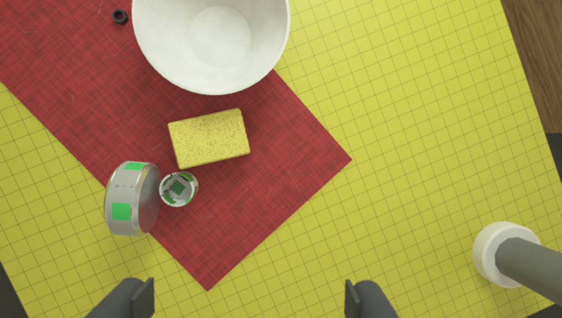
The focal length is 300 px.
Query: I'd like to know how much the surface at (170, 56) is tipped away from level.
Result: 55°
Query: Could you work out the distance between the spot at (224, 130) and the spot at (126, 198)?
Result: 0.128 m
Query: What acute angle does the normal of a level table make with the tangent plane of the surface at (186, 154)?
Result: 90°
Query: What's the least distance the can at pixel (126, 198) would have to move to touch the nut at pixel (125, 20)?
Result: 0.173 m
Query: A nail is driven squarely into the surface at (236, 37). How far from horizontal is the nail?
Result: 90°
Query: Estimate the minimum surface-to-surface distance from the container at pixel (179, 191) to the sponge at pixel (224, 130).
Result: 0.005 m
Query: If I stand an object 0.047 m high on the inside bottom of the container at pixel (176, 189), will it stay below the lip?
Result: nope
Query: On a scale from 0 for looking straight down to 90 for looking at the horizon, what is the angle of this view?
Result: 5°
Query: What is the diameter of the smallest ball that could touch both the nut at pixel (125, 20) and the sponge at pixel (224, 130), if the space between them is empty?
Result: 0.141 m
